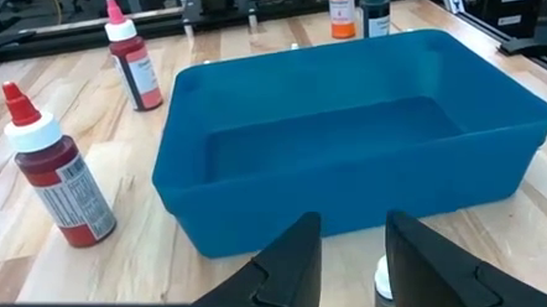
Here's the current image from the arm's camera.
> Quick question: if the gripper goes left, does it move toward the cap at 32,131? Write 1 for yes and 0 for no.
1
> Is the tool center point of the end effector to the right of the red bottle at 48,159? Write 1 for yes and 0 for no.
1
